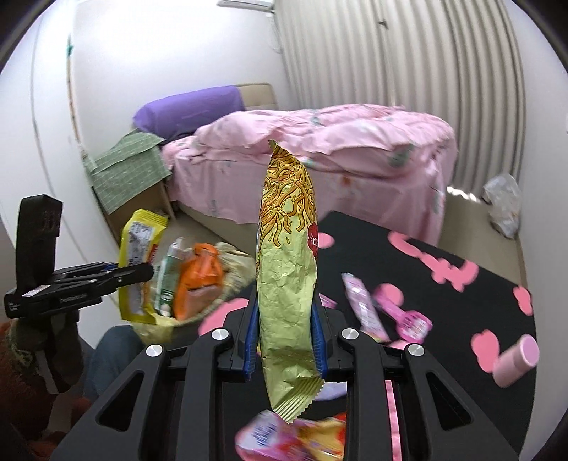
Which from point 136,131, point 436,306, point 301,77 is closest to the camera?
point 436,306

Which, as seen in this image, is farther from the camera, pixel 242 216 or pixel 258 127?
pixel 242 216

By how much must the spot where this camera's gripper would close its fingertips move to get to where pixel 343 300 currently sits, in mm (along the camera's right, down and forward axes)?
(84, 54, 173)

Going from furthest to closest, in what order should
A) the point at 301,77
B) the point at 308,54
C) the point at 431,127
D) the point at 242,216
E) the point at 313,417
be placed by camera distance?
1. the point at 301,77
2. the point at 308,54
3. the point at 242,216
4. the point at 431,127
5. the point at 313,417

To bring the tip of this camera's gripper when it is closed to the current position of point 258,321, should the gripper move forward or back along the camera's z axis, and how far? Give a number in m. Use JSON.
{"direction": "back", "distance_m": 0.030}

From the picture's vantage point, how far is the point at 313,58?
192.4 cm

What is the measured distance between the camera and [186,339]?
0.258m

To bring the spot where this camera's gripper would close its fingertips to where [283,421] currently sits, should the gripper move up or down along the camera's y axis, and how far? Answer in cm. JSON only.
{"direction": "down", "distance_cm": 15.5}

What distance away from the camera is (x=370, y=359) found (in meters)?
0.063

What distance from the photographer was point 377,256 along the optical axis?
37.0 cm

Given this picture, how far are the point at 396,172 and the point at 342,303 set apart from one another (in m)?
0.310

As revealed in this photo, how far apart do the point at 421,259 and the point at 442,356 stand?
0.645 ft

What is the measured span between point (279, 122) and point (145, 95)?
67.60 inches

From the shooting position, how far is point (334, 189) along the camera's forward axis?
1.819 feet

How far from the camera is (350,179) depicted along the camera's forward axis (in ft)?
1.666

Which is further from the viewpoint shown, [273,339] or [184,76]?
[184,76]

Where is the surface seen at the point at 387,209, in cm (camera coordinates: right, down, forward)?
(23.9, -6.9, 46.9)

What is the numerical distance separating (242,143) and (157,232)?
0.559 m

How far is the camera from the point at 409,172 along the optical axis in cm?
44.8

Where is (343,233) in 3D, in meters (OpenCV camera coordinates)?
(0.119, -0.011, 0.433)

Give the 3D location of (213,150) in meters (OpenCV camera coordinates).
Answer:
(-0.334, -0.412, 0.933)

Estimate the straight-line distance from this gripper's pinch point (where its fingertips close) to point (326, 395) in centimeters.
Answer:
15.3

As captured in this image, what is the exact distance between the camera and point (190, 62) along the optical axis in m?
1.540

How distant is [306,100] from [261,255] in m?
2.863

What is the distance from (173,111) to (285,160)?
2.074 metres

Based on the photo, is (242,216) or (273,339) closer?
(273,339)

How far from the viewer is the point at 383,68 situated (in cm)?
151.9
